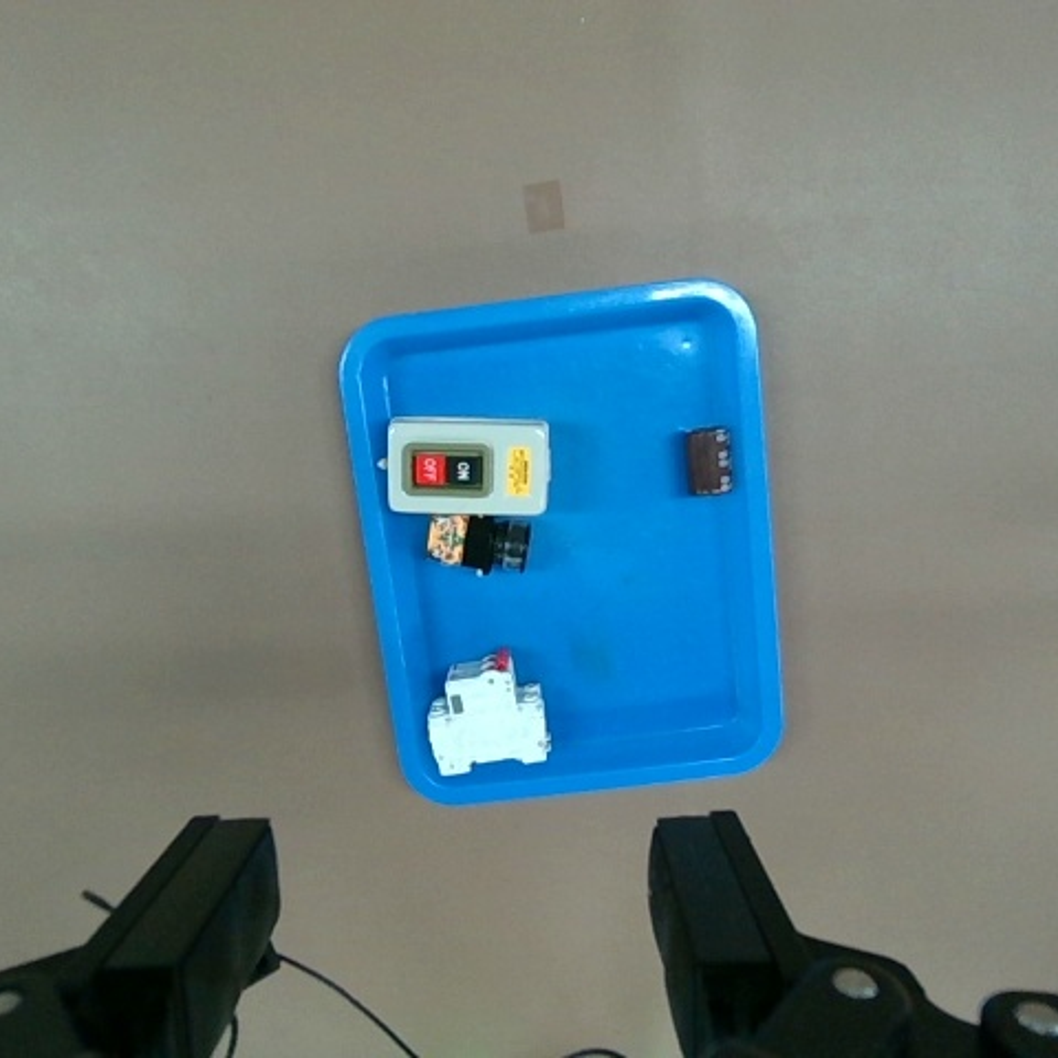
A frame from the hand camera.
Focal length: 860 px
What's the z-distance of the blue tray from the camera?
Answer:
59.8 centimetres
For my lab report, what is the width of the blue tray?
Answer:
26.2 centimetres
